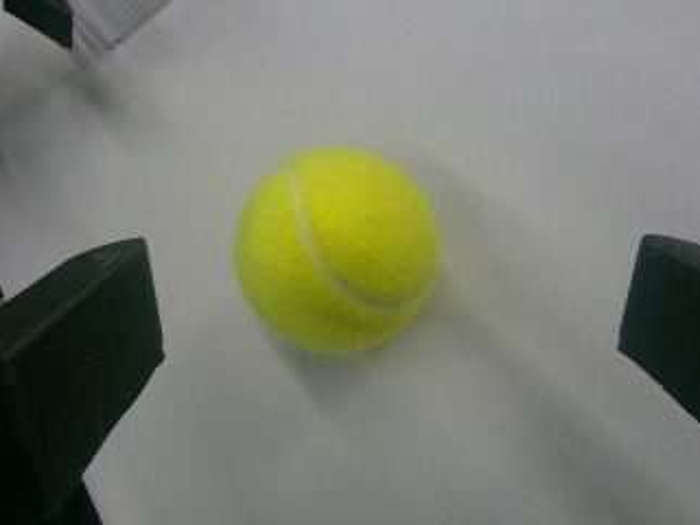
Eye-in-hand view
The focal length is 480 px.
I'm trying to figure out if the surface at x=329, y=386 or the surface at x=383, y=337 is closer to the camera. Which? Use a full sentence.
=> Of the surface at x=329, y=386 and the surface at x=383, y=337, nearest the camera position is the surface at x=383, y=337.
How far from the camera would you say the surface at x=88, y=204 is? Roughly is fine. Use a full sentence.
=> In this image, the depth of the surface at x=88, y=204 is roughly 27 cm.
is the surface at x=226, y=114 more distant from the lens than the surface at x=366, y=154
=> yes
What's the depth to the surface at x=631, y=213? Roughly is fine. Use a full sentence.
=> The depth of the surface at x=631, y=213 is 16 cm.
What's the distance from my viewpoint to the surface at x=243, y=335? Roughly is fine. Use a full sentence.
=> The surface at x=243, y=335 has a depth from the camera of 19 cm.
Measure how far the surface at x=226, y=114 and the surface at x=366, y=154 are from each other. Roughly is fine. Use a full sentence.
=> The distance from the surface at x=226, y=114 to the surface at x=366, y=154 is 14 cm.
